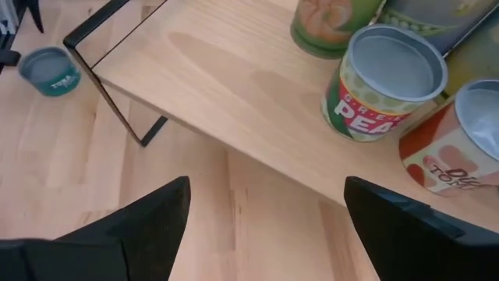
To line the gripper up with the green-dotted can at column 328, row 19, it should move 5.5 centimeters right and 7.7 centimeters up.
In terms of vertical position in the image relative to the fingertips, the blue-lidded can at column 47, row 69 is further up.
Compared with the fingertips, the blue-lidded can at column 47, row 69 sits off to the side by 29.1 centimeters left.
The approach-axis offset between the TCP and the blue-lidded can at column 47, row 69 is 26.8 centimeters.
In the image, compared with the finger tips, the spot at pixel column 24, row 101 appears higher.
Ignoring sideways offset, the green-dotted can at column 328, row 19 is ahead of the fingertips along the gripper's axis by 13.0 centimeters.
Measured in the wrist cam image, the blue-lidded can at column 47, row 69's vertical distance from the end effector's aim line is 2.8 centimeters up.
